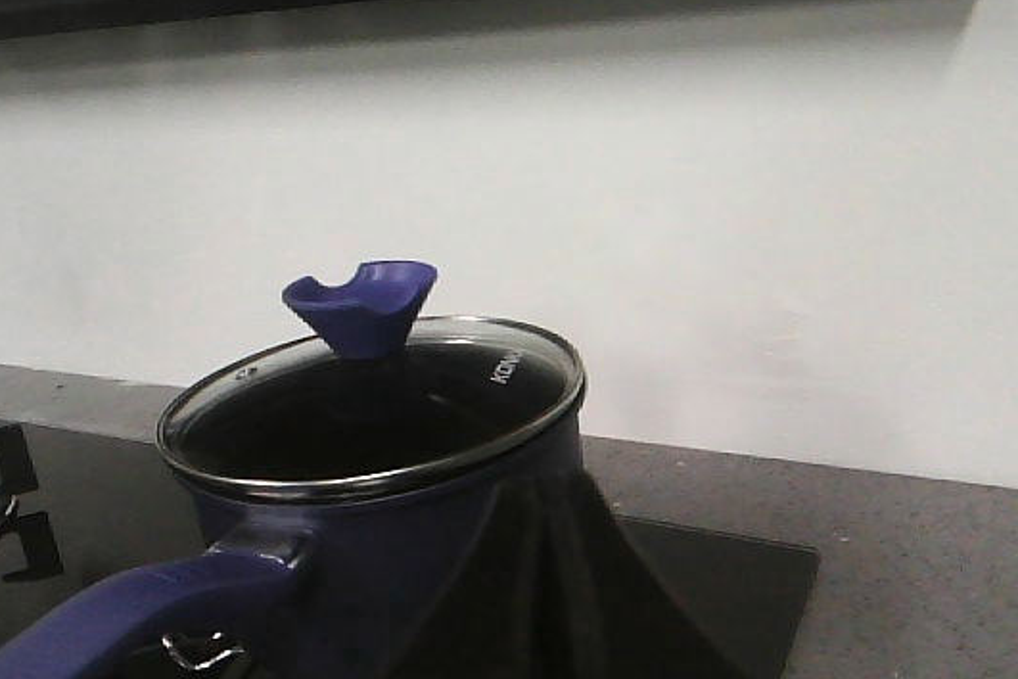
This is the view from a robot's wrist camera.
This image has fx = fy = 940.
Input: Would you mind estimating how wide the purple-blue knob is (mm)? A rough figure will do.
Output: 48
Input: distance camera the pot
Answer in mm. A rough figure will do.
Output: 309
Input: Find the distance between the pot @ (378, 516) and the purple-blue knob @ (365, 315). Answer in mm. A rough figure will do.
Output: 80
